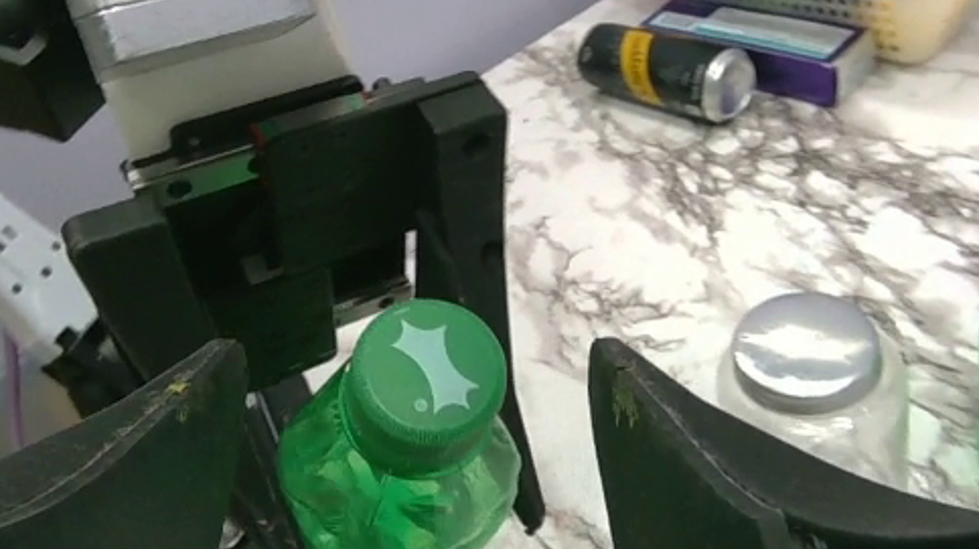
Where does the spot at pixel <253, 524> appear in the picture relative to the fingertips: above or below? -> The spot at pixel <253, 524> appears below the fingertips in the picture.
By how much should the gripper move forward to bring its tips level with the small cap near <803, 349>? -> It's 85 millimetres.
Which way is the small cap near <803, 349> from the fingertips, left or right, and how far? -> 143 millimetres right.
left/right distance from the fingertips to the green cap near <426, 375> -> Best guess: 2 millimetres right.
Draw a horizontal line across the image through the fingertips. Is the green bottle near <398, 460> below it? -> Yes.
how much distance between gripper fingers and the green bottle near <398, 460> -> The fingertips are 20 millimetres from the green bottle near <398, 460>.
